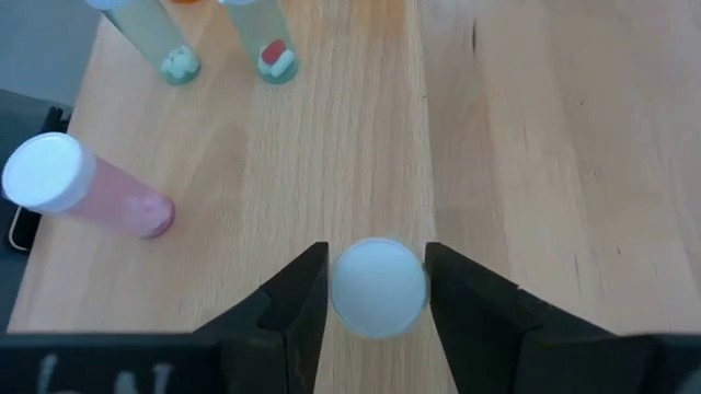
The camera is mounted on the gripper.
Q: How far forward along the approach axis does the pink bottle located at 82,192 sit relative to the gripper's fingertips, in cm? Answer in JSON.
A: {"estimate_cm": 1.6}
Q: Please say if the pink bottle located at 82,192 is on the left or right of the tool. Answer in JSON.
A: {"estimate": "left"}
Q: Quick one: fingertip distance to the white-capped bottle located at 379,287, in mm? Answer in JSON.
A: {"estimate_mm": 14}
